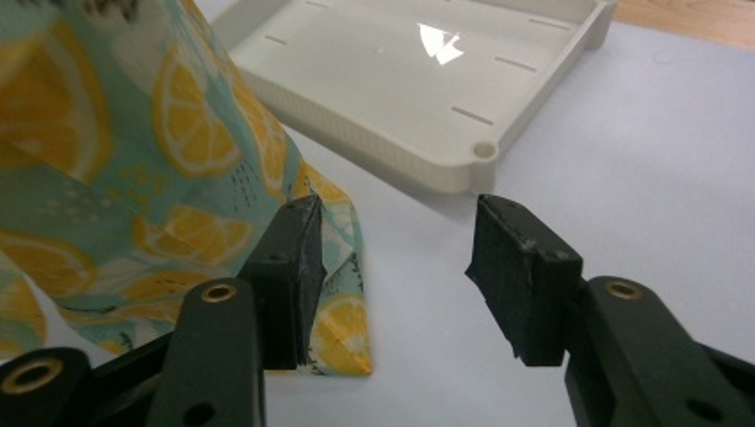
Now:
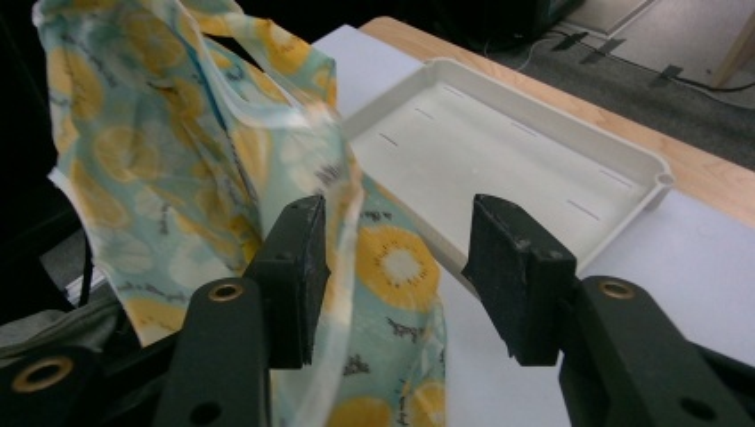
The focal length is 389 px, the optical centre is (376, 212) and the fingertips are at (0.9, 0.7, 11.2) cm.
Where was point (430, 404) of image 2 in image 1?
[343, 328]
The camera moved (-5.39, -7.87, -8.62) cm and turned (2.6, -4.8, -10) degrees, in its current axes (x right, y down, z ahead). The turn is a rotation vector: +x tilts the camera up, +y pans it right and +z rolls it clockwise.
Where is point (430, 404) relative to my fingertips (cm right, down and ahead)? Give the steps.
Match in image 1: (343, 328)
Lens distortion: small
Without the rotation = (343, 328) rotated by (-2.6, 4.8, 10) degrees = (354, 342)
Parallax in x = 354 - 430 = -76 px
Pixels from centre = 354 - 376 = -22 px
Depth = (focal length * move right - pixels from centre * move ahead) / parallax = (389 * (-5.39) - (-22) * (-8.62)) / (-76) = (-2096.71 - 189.64) / (-76) = -2286.35 / (-76) = 30.1 cm
Right of the camera = (x - centre x) * depth / focal length = (430 - 376) * 30.1 / 389 = 4.2 cm
Down from the camera = (y - centre y) * depth / focal length = (404 - 212) * 30.1 / 389 = 14.9 cm
Offset = (right, down, depth) - fingertips = (4.2, 14.9, 30.1) - (0.9, 0.7, 11.2) = (3.3, 14.2, 18.9) cm
Between the fingers? no
